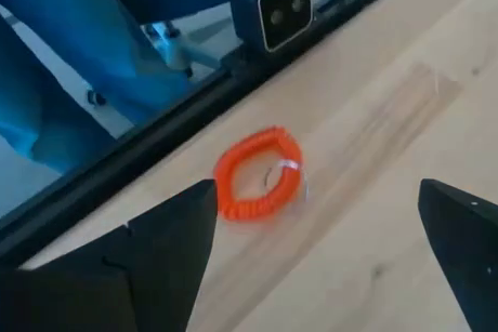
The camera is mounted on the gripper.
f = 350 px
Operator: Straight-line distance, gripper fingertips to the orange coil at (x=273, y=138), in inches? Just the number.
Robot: 3.6
